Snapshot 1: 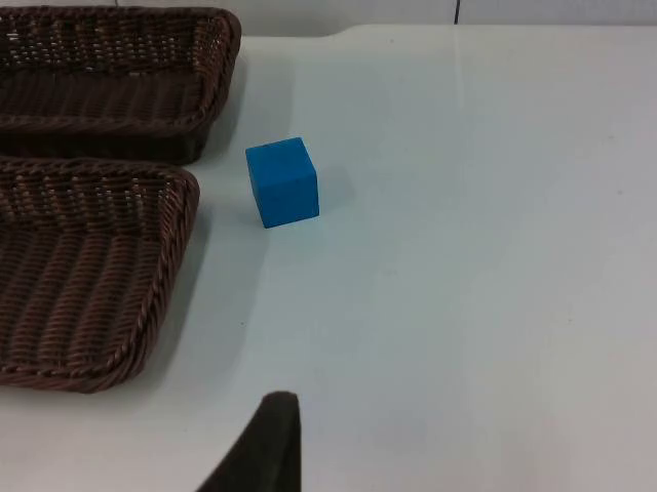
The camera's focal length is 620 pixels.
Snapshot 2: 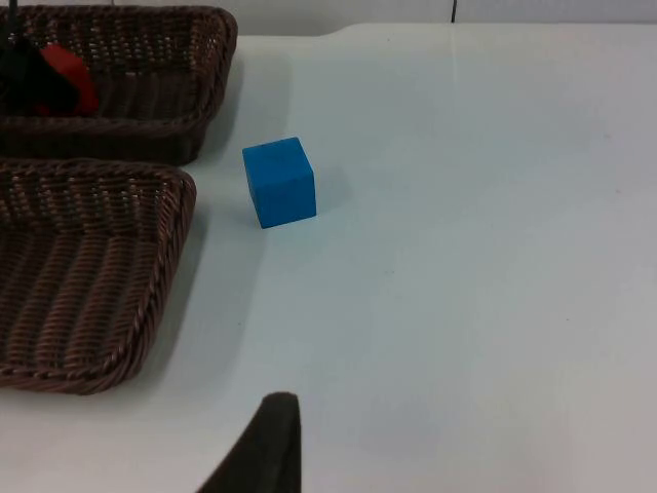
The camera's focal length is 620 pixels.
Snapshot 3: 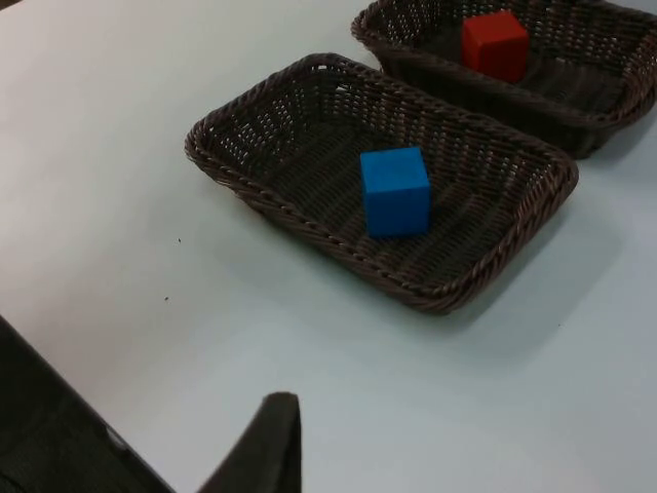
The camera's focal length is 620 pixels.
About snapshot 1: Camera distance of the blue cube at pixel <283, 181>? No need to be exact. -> 49 centimetres
